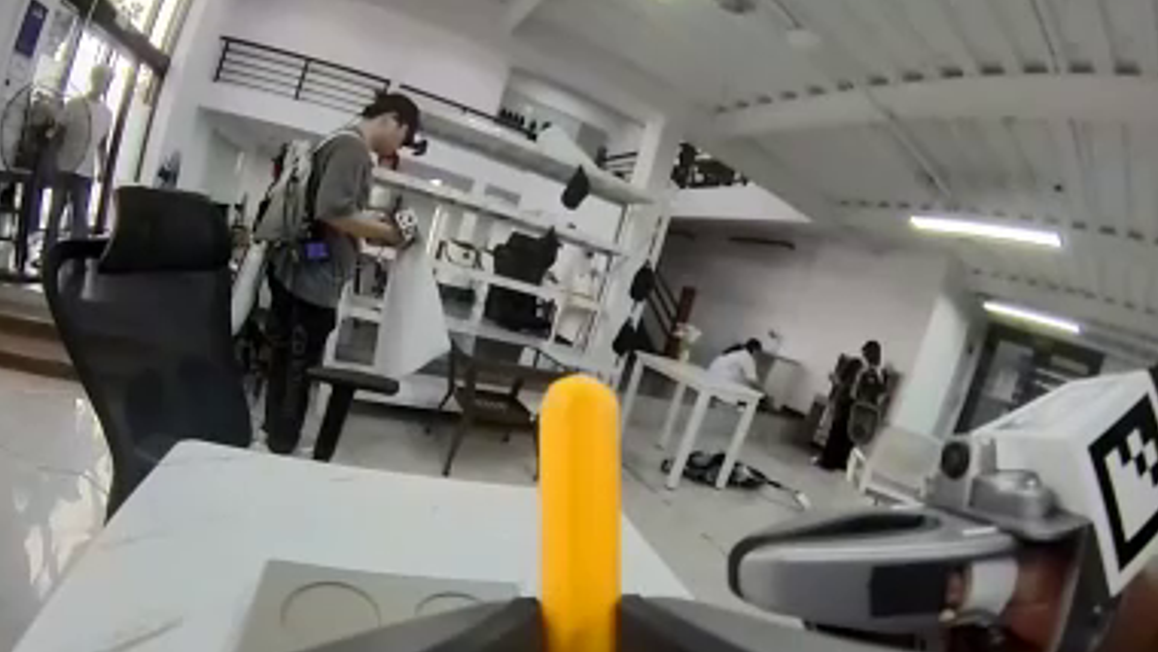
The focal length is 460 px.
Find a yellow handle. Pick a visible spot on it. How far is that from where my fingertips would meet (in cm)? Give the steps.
Where the fingertips would meet: at (589, 587), depth ≈ 11.0 cm
Yellow handle: at (580, 412), depth ≈ 11.0 cm
Forward = object depth − fingertip depth = 11.0 − 11.0 = 0.0 cm
Right of the fingertips ≈ -0.2 cm
Down from the fingertips ≈ -4.5 cm
Total distance = √(forward² + right² + down²) = √(0.0² + (-0.2)² + (-4.5)²) = 4.5 cm
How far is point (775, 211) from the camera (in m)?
5.000
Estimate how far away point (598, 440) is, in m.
0.110
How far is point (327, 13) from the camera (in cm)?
558.3
